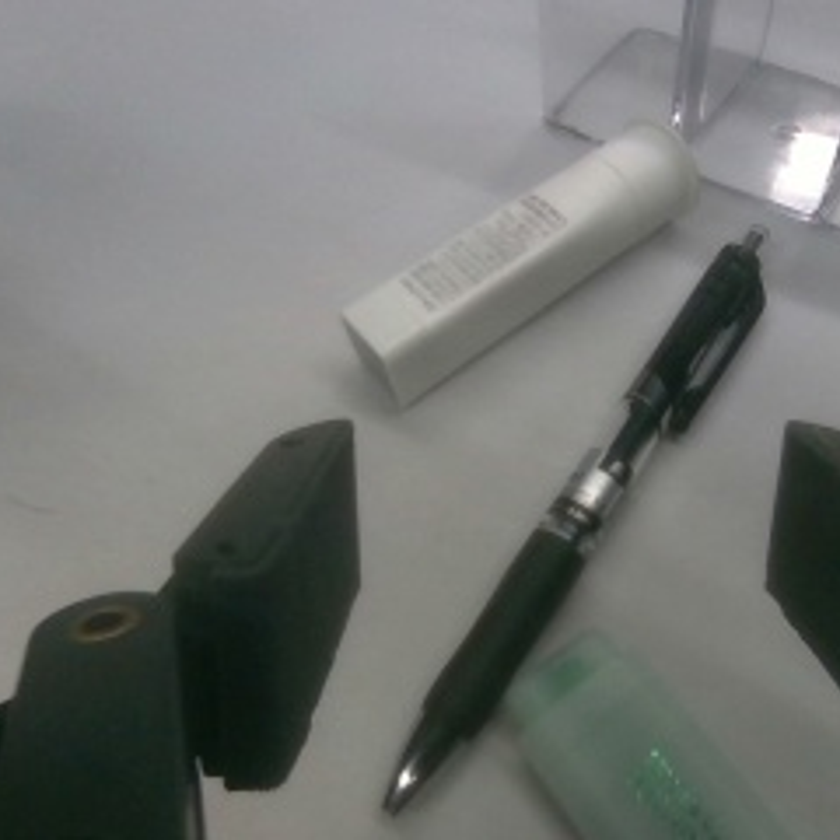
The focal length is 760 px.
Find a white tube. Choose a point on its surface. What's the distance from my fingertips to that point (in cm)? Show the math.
Where the fingertips would meet: at (555, 464), depth ≈ 11.2 cm
White tube: at (519, 274), depth ≈ 17.0 cm
Forward = object depth - fingertip depth = 17.0 - 11.2 = 5.8 cm
Right of the fingertips ≈ -0.3 cm
Down from the fingertips ≈ -3.9 cm
Total distance = sqrt(forward^2 + right^2 + down^2) = sqrt(5.8^2 + (-0.3)^2 + (-3.9)^2) = 7.0 cm
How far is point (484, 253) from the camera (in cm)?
16.8
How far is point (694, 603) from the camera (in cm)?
14.3
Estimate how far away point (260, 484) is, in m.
0.081
